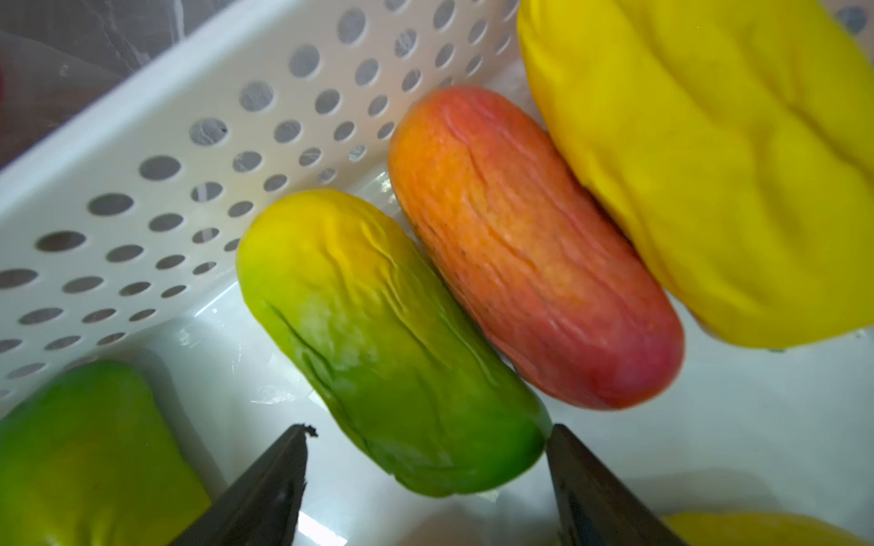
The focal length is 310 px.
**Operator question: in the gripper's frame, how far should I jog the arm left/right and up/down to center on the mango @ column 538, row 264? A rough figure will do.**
right: 3 centimeters, then up: 5 centimeters

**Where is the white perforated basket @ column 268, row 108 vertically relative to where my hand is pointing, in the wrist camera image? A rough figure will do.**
up: 9 centimeters

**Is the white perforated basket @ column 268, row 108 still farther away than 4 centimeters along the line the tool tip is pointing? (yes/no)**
no

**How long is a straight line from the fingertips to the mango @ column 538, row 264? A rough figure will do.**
6 centimeters

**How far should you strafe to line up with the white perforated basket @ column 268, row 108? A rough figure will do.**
left: 4 centimeters

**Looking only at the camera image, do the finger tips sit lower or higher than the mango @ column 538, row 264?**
lower

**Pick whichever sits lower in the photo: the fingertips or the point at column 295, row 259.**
the fingertips

